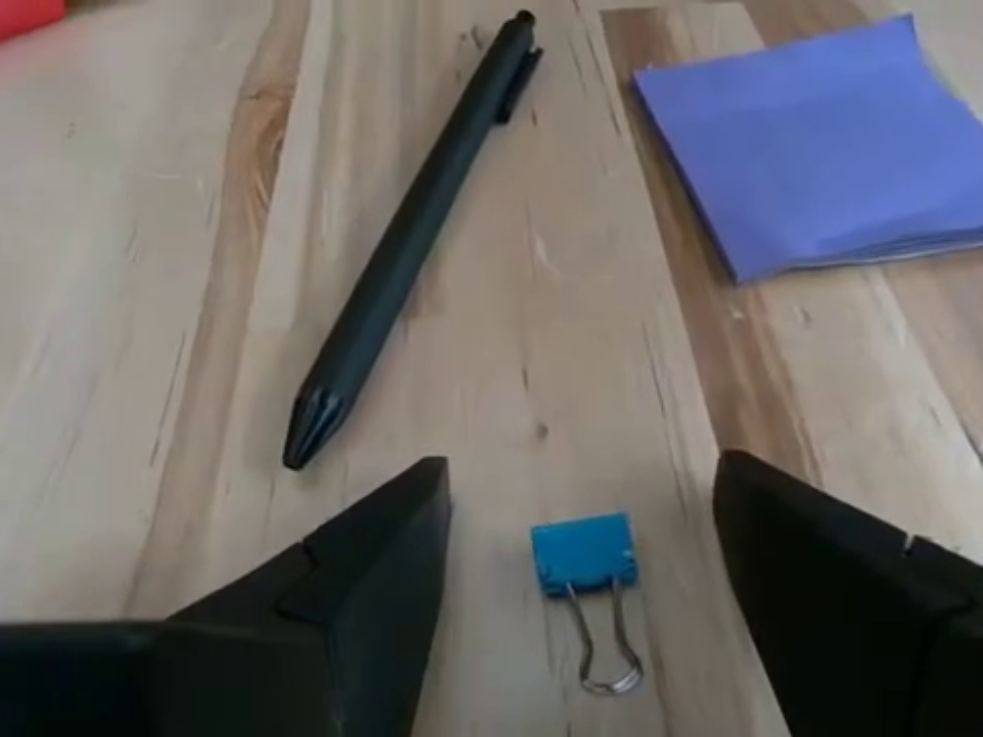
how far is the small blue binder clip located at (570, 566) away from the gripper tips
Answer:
Something like 2.2 cm.
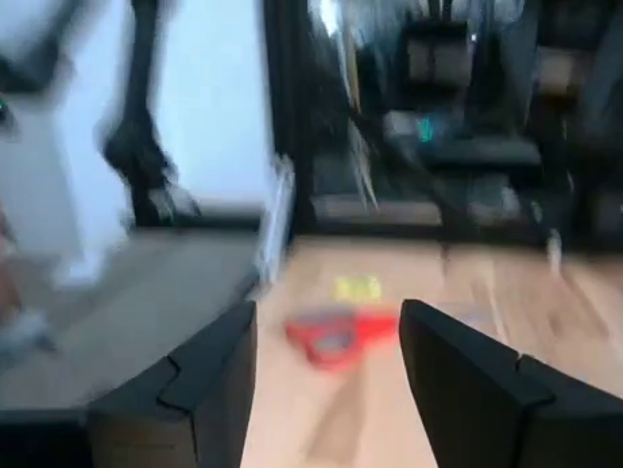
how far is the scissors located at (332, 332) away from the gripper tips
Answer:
Something like 26.3 cm.
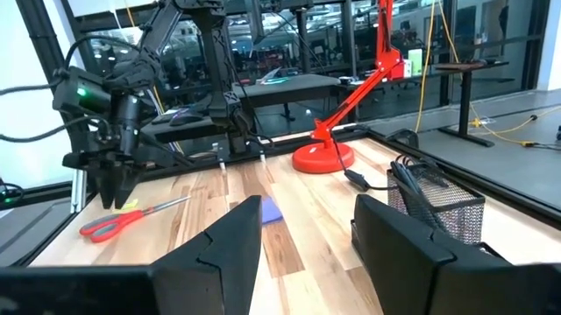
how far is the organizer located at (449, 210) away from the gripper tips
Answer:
Something like 22.3 cm.
